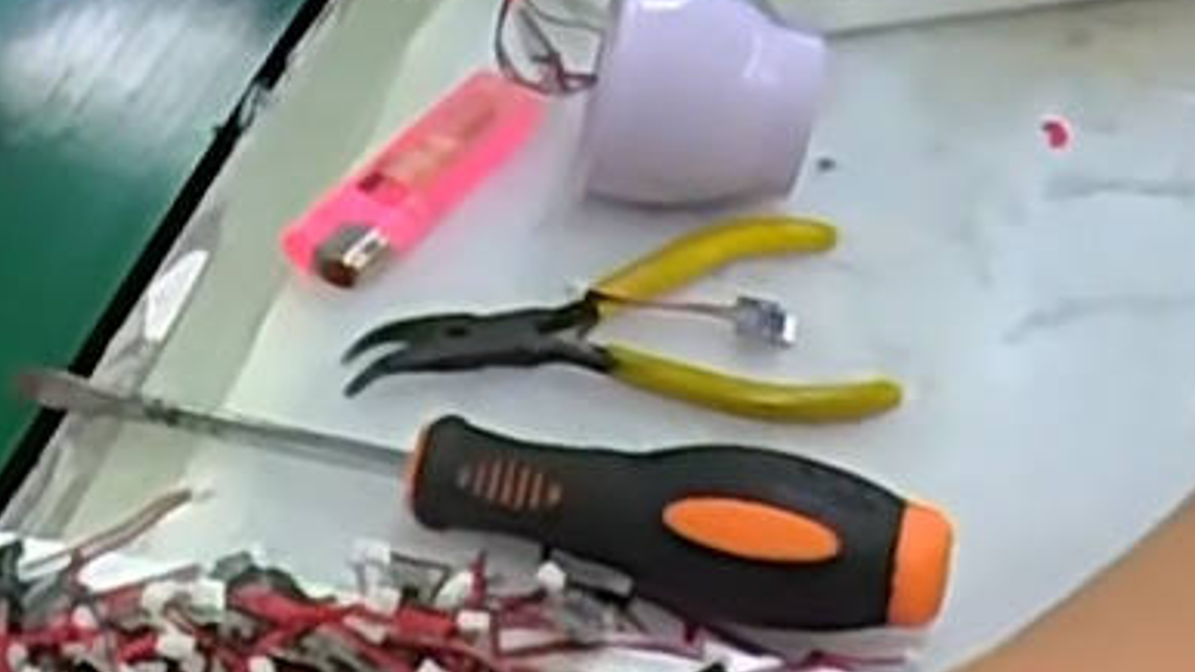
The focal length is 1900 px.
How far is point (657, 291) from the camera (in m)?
0.43
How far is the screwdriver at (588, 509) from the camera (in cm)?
38.6
